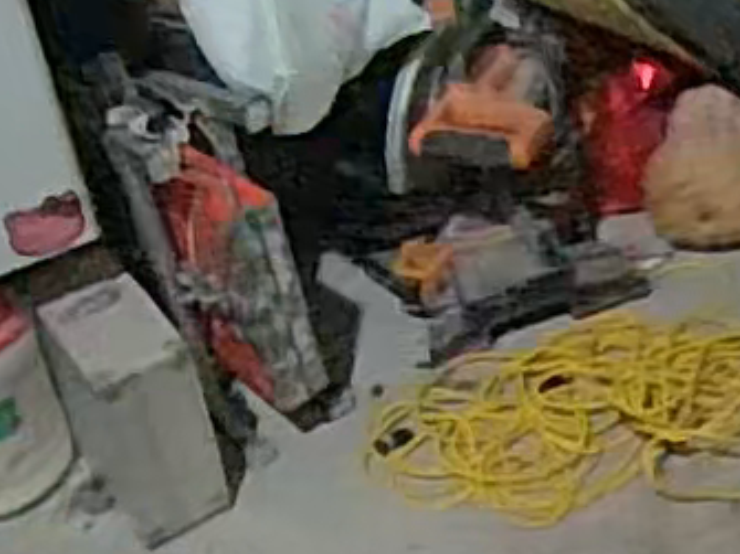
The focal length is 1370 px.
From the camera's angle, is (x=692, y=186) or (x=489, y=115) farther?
(x=692, y=186)

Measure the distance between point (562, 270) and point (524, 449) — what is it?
1.084 ft

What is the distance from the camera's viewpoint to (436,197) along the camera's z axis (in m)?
1.822

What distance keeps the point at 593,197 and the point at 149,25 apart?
0.747 metres

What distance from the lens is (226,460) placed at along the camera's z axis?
1670mm

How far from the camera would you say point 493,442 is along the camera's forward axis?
1693mm

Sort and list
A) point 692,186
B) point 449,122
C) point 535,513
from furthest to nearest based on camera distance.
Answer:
point 692,186 → point 449,122 → point 535,513

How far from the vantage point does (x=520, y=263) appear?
6.170 feet

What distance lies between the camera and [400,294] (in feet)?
6.055

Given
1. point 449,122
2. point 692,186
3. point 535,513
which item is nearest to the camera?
point 535,513

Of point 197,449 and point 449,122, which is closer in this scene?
point 197,449

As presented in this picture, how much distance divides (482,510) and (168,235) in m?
0.489

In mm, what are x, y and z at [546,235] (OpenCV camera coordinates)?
(247, -58, 1889)

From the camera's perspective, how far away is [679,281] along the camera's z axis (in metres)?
1.913

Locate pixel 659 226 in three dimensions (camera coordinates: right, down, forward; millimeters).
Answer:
(436, -76, 2029)

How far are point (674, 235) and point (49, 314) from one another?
93.3 centimetres

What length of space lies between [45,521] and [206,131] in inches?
20.39

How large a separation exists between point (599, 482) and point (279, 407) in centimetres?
40.9

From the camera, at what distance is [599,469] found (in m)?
1.608

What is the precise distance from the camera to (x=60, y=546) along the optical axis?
5.464 feet

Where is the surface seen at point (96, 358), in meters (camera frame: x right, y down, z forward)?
(-0.306, 0.092, 1.573)

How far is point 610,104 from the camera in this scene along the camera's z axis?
6.555 ft
